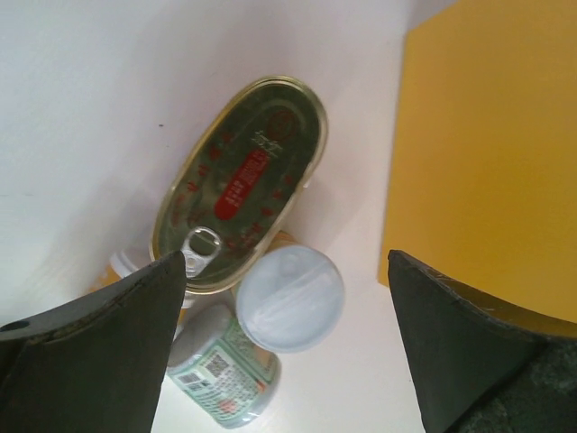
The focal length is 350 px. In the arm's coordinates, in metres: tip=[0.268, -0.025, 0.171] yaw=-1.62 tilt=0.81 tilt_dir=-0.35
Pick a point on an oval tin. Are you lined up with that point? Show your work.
Oval tin: pixel (227, 203)
Where the gripper would land, going straight down: (250, 233)
Offset right in the picture ≈ -0.014 m
Offset up in the picture ≈ 0.019 m
Picture right, in the arm's axes = (cos(yaw), sin(yaw)) = (cos(-1.62), sin(-1.62)) = (-0.049, -0.999)
Picture up, in the arm's axes = (-sin(yaw), cos(yaw)) = (0.999, -0.049)
Move = offset right × picture right + offset up × picture up = -0.014 × (-0.049, -0.999) + 0.019 × (0.999, -0.049) = (0.020, 0.013) m
Target = tip + move = (0.268, -0.025) + (0.020, 0.013) = (0.288, -0.012) m
Length of the move = √(0.020² + 0.013²) = 0.024 m
Lined up (within 0.02 m)? 0.024 ≥ 0.02, so no
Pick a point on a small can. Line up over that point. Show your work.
Small can: pixel (231, 376)
Where the gripper would land, going straight down: (250, 233)
Offset right in the picture ≈ -0.013 m
Offset up in the picture ≈ -0.107 m
Picture right, in the arm's axes = (cos(yaw), sin(yaw)) = (cos(-1.62), sin(-1.62)) = (-0.049, -0.999)
Picture up, in the arm's axes = (-sin(yaw), cos(yaw)) = (0.999, -0.049)
Move = offset right × picture right + offset up × picture up = -0.013 × (-0.049, -0.999) + (-0.107) × (0.999, -0.049) = (-0.106, 0.018) m
Target = tip + move = (0.268, -0.025) + (-0.106, 0.018) = (0.162, -0.007) m
Length of the move = √((-0.106)² + 0.018²) = 0.108 m
Already lined up (within 0.02 m)? 0.108 ≥ 0.02, so no
